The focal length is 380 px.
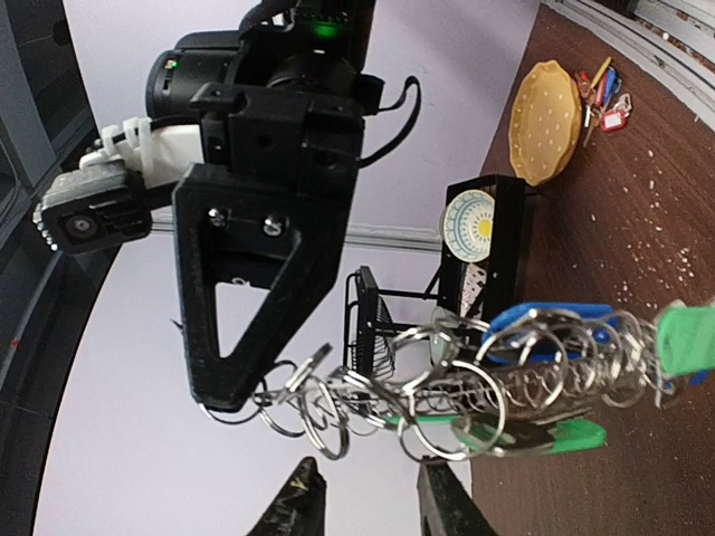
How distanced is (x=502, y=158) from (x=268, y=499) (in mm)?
802

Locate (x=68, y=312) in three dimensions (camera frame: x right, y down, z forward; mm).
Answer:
(-2557, 282, 2496)

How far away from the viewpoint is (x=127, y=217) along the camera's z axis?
5.43 inches

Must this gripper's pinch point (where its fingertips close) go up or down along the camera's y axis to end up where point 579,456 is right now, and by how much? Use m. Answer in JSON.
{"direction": "down", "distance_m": 0.161}

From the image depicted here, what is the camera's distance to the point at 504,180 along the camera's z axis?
520 mm

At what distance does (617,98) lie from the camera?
1.106 feet

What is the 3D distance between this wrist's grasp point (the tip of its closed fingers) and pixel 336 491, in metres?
0.665

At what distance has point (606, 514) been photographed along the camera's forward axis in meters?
0.296

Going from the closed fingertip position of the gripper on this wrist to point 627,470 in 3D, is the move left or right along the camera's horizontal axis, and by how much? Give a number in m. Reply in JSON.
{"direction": "right", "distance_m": 0.262}

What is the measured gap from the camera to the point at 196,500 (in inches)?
23.49

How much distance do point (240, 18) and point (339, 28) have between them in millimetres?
548

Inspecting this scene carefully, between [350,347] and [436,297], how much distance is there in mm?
220

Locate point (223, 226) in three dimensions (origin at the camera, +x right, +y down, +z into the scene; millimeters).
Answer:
(-51, -19, 126)

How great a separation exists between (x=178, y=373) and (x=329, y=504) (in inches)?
17.03

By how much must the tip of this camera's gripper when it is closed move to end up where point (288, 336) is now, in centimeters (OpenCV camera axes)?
(-2.7, -3.4, 2.6)

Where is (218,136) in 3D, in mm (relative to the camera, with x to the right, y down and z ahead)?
(-57, -54, 127)

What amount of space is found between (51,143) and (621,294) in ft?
9.886

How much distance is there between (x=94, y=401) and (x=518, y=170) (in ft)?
3.249

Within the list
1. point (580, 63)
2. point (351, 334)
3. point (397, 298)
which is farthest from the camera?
point (397, 298)

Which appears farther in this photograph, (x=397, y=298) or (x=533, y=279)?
(x=397, y=298)

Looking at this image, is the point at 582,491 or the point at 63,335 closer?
the point at 582,491

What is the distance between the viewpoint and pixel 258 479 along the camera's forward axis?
0.645 metres

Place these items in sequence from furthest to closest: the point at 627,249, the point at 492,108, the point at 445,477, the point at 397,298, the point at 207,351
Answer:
1. the point at 397,298
2. the point at 492,108
3. the point at 627,249
4. the point at 207,351
5. the point at 445,477

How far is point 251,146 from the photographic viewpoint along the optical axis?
0.122 m

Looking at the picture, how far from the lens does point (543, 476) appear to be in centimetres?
43.3

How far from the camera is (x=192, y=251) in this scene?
11.8 centimetres

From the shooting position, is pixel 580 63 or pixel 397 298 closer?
pixel 580 63
